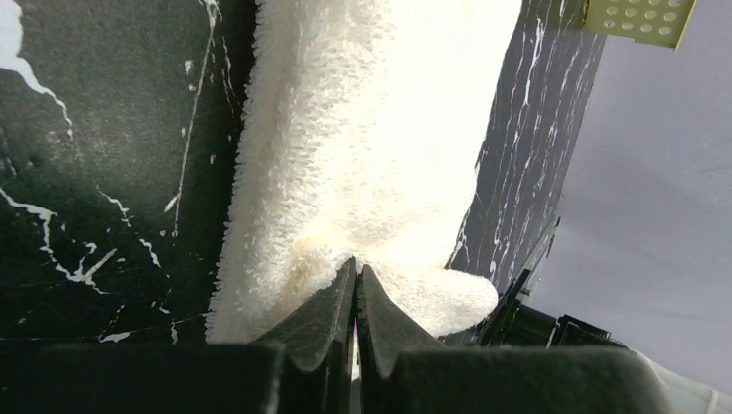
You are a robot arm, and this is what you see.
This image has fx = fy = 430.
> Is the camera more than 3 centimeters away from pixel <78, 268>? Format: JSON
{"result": true}
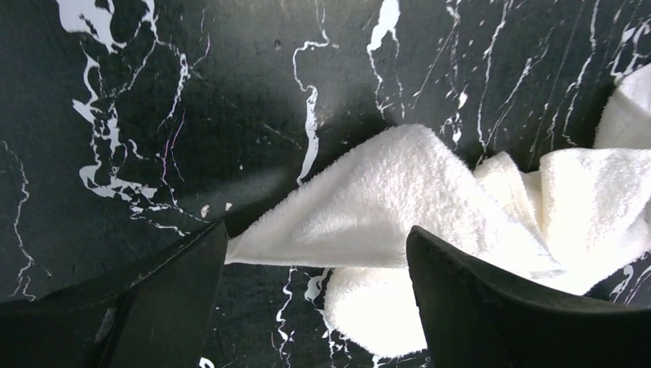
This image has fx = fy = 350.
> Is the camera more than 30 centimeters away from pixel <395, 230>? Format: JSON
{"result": false}
